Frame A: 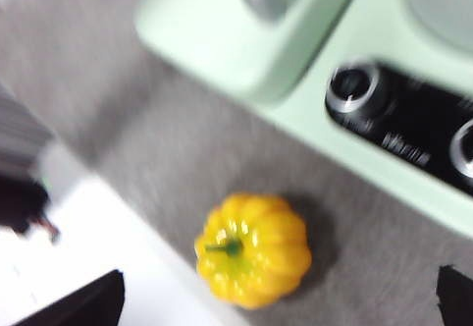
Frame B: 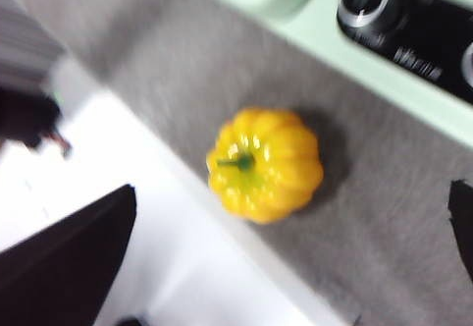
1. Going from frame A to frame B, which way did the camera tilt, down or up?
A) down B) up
A)
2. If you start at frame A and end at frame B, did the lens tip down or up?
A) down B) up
A)
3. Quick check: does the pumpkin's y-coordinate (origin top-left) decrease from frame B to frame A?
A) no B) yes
A)
